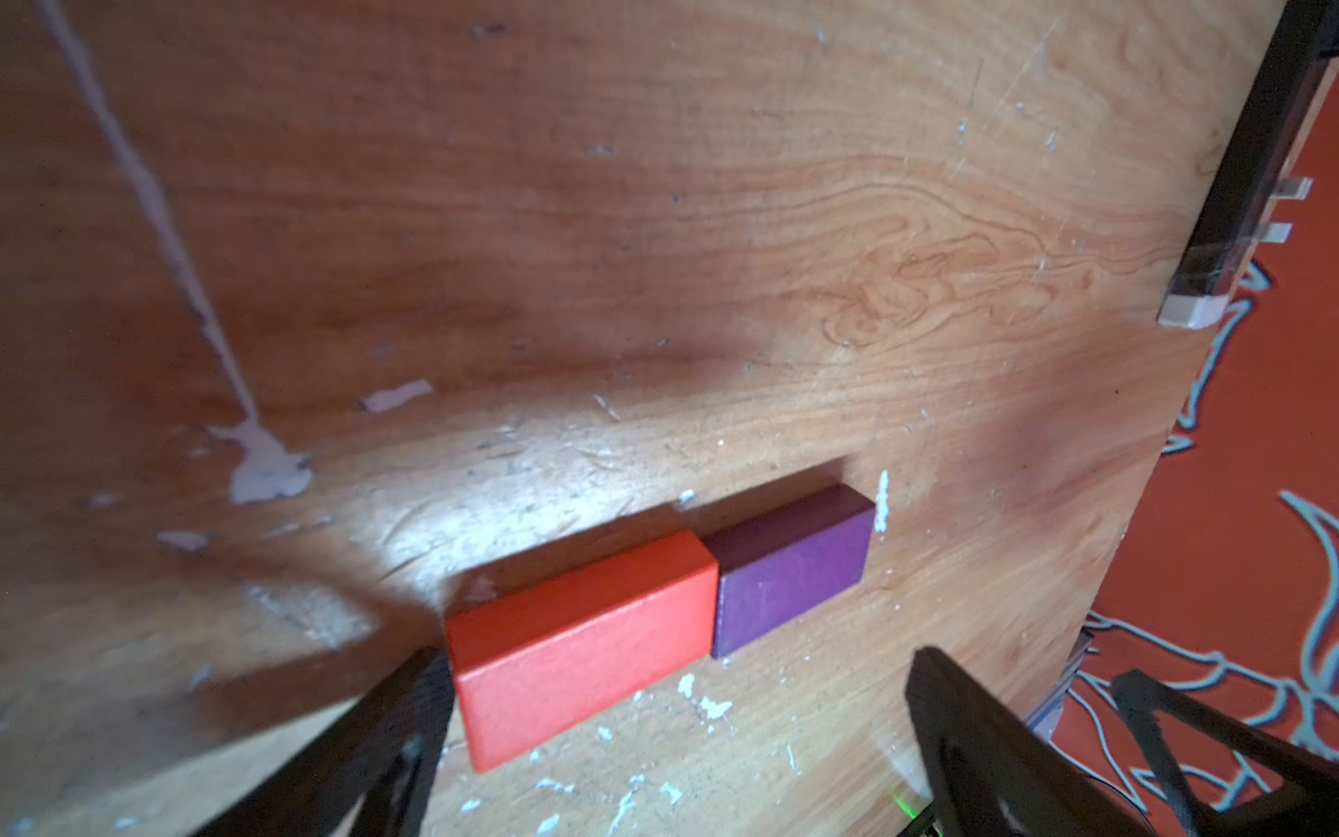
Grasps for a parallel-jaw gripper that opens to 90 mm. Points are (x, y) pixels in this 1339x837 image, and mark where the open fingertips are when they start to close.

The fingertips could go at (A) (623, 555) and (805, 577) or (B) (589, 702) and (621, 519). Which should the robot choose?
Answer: B

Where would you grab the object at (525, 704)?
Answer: [[716, 453], [741, 655]]

